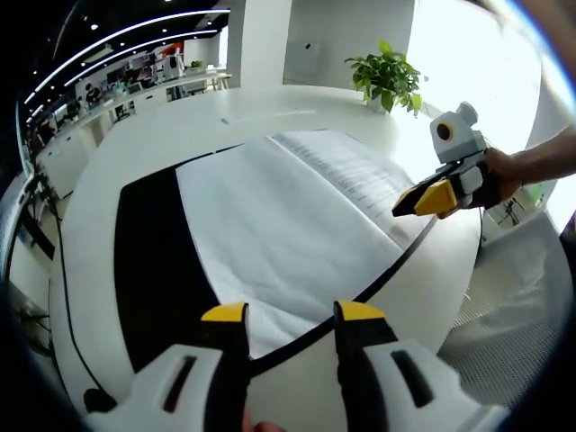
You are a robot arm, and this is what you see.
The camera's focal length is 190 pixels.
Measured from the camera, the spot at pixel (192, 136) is 14.1 in away.
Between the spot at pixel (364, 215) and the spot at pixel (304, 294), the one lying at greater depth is the spot at pixel (364, 215).
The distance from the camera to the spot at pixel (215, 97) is 25.8 in.
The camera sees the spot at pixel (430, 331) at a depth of 4.9 in.
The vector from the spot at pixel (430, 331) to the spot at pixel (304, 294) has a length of 5.5 in.
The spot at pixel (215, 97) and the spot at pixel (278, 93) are 11.2 in apart.
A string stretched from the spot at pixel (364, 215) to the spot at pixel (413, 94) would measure 32.9 in.
